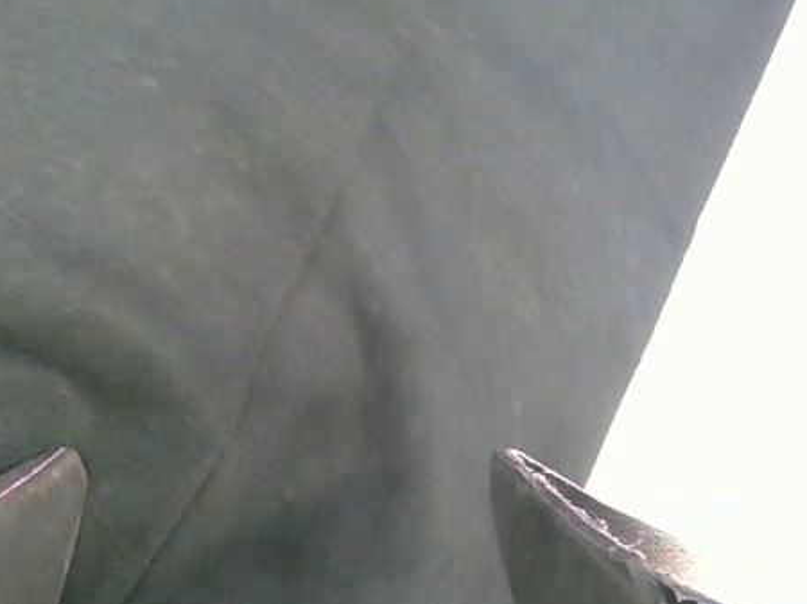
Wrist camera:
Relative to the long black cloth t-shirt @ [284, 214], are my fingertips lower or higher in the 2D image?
lower
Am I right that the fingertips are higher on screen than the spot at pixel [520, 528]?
yes
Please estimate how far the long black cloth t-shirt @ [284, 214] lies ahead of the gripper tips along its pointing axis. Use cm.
5.4
